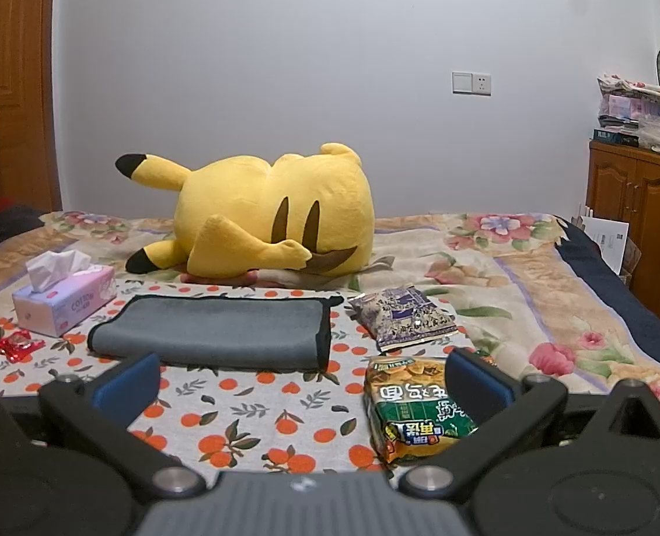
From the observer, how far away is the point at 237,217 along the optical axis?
0.754 m

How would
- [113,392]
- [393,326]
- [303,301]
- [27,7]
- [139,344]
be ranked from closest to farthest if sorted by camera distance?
[113,392] → [139,344] → [393,326] → [303,301] → [27,7]

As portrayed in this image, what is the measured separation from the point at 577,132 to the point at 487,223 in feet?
3.425

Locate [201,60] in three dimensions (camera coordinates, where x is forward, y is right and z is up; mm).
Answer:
(1670, -551, 904)

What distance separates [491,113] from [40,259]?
172.4 cm

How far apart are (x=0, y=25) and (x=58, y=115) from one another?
0.606 metres

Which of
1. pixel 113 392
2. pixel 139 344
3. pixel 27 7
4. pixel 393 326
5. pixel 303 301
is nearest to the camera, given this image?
pixel 113 392

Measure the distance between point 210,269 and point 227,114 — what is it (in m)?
1.233

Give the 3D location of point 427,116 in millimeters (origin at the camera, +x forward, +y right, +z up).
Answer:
(1701, 413, 629)

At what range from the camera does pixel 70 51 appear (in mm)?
1659

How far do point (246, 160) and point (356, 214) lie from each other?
24.3 cm

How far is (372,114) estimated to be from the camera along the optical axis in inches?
67.51

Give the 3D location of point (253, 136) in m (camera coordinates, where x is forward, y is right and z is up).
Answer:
(1.778, -0.325, 0.563)

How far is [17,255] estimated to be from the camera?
77.9 cm

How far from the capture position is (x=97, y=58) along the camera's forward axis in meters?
1.671

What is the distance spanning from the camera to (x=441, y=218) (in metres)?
1.100

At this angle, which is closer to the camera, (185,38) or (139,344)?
(139,344)

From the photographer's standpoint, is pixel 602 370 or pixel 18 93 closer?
pixel 602 370

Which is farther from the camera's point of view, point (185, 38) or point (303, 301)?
point (185, 38)

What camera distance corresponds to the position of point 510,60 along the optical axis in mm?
1584

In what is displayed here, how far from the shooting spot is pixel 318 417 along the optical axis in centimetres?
40.7

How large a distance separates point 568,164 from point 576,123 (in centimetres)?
19.2

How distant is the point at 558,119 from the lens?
1.645 m
